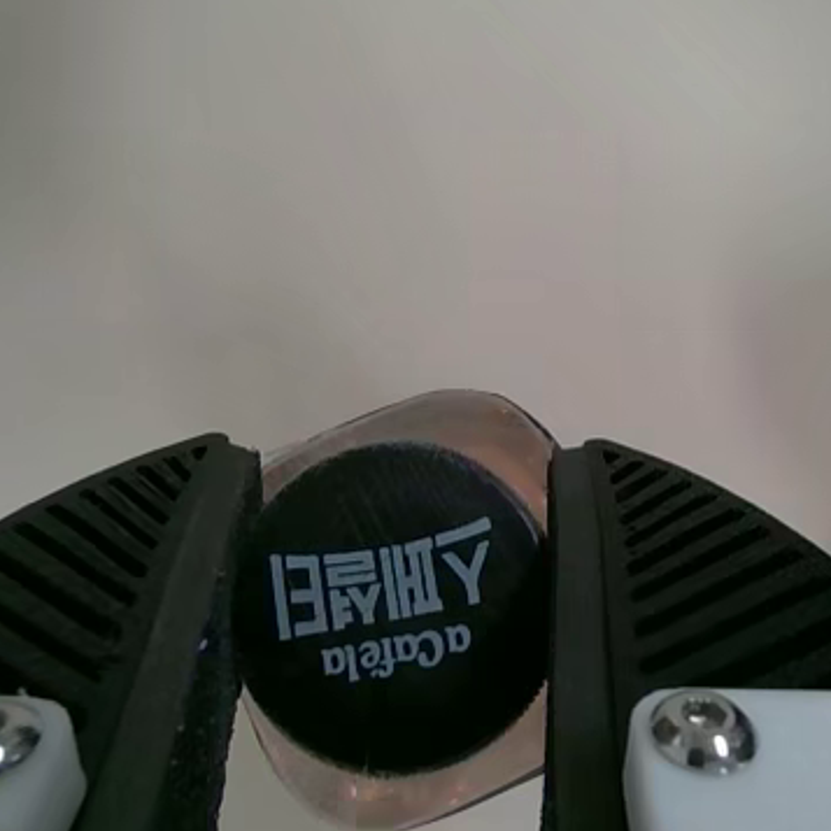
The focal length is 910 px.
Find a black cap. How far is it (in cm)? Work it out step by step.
Pixel: (392, 590)
Opposite edges: (391, 445), (391, 773)
Apparent size = 773 - 445 = 328 px
Real size ~ 3.9 cm
Distance from the camera = focal length * real size / apparent size = 910 * 3.9 / 328 = 10.8 cm
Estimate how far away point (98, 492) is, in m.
0.109
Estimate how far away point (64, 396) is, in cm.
29.3
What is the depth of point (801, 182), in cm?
30.0
